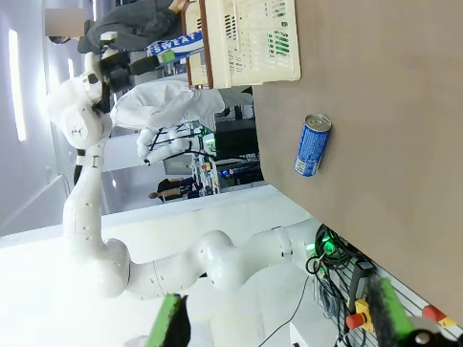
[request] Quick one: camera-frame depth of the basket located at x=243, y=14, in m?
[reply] 0.633 m
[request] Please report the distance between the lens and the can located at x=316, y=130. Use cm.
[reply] 62.8 cm
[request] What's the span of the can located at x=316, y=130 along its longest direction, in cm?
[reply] 13.3 cm
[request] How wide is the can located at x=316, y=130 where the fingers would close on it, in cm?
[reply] 5.1 cm
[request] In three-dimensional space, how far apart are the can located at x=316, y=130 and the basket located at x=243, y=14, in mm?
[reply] 288 mm
